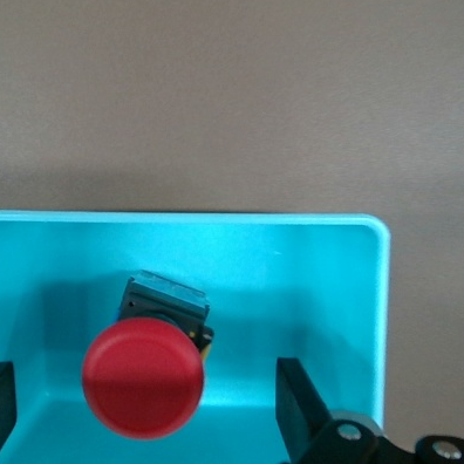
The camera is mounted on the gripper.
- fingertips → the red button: 1.0 centimetres.
